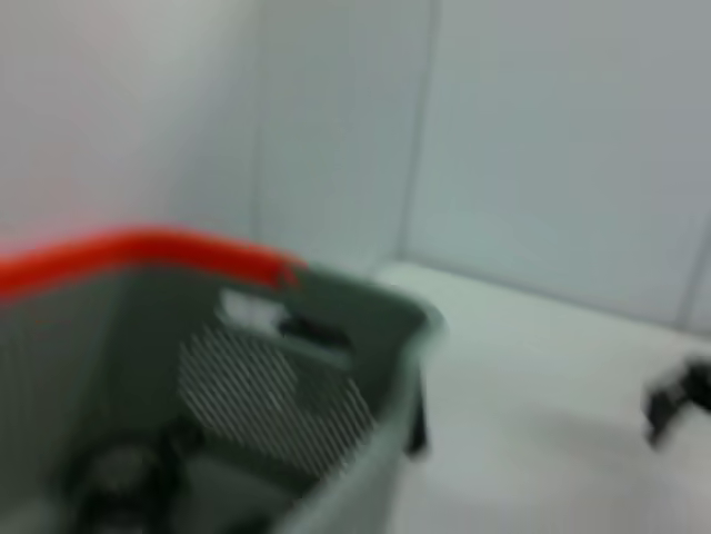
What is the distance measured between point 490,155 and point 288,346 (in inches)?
19.35

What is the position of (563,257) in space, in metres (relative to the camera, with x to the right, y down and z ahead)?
(0.267, -0.017, 0.846)

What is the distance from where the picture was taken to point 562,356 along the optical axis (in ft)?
2.382

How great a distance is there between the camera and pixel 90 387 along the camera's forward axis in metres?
0.464

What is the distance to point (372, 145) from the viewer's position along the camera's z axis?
2.601ft

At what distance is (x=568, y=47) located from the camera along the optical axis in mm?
766

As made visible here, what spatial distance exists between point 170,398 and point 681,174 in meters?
0.606

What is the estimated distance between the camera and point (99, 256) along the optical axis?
0.440m

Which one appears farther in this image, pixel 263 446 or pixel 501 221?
pixel 501 221

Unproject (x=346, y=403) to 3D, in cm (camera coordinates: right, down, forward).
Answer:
(-0.2, 8.5, 43.8)

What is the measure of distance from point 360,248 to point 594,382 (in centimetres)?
31.6

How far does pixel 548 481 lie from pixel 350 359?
0.219 meters

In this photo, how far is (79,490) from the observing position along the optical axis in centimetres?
43.8

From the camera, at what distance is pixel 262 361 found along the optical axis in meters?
0.455

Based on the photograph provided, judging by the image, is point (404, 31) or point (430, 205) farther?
point (430, 205)

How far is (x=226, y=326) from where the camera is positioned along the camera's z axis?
456 millimetres

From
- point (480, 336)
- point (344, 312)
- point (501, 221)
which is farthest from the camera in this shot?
point (501, 221)

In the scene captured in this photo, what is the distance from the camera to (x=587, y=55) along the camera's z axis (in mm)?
761

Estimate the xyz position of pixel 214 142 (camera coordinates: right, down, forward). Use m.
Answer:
(-0.114, -0.109, 0.576)

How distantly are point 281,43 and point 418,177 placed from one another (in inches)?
13.05

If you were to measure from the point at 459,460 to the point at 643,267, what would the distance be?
402mm

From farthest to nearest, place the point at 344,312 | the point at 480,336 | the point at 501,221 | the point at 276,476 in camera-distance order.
the point at 501,221, the point at 480,336, the point at 276,476, the point at 344,312

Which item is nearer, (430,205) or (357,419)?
(357,419)
